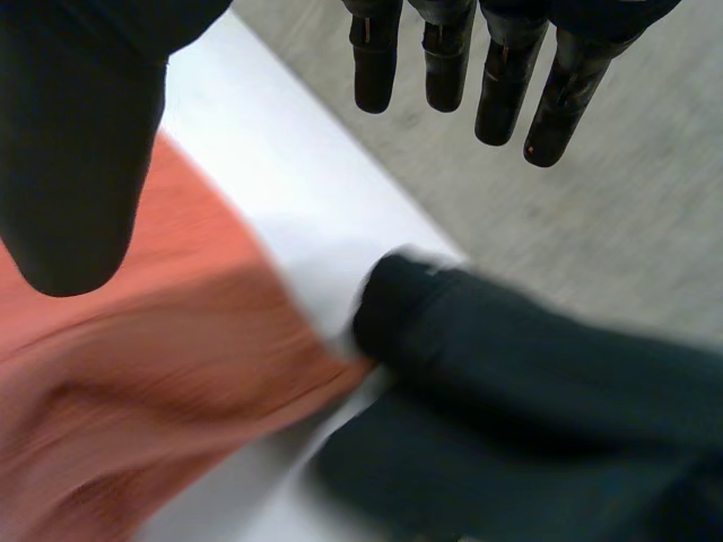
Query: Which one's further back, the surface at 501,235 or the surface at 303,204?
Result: the surface at 501,235
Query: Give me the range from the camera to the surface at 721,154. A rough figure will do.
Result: 0.47m
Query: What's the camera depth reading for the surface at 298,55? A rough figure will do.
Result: 0.63m
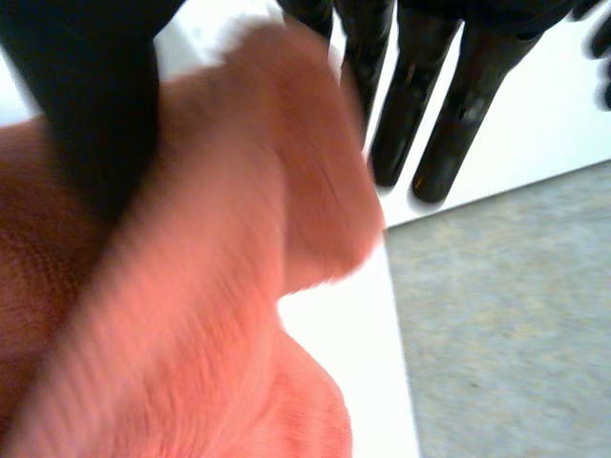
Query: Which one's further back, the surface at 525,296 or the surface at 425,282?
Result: the surface at 425,282
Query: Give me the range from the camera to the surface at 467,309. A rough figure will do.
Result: 0.65m
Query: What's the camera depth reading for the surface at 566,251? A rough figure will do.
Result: 0.64m
